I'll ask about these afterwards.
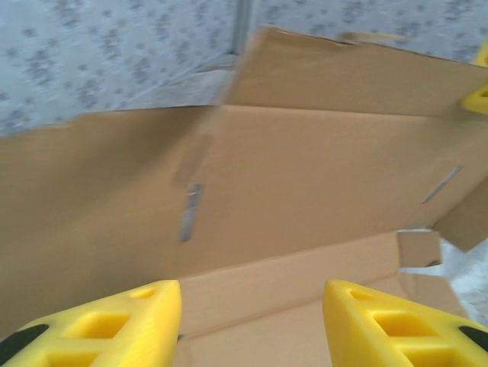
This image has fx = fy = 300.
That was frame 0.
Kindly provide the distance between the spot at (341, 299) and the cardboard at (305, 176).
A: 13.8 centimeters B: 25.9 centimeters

A: 13.8 centimeters

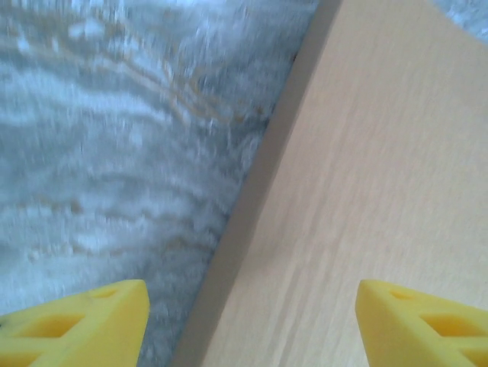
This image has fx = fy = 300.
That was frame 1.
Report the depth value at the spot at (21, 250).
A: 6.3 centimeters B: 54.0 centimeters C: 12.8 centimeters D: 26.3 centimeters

C: 12.8 centimeters

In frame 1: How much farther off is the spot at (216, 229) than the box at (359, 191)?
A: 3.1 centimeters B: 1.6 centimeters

A: 3.1 centimeters

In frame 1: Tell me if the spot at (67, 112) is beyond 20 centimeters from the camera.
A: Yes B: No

B: No

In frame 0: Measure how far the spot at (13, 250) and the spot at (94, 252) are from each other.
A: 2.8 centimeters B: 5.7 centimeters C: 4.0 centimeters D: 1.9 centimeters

C: 4.0 centimeters

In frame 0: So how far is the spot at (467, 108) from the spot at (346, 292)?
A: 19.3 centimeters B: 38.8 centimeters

A: 19.3 centimeters

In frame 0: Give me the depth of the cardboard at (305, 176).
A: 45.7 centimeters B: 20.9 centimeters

B: 20.9 centimeters

